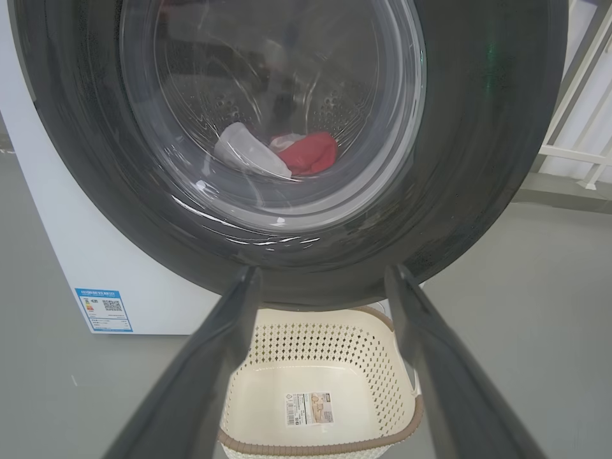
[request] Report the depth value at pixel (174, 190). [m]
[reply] ~0.392 meters.
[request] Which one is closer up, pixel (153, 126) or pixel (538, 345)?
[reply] Pixel (153, 126).
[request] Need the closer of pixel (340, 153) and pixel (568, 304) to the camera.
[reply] Pixel (340, 153).
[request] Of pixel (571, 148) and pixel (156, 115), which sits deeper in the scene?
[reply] Pixel (571, 148).
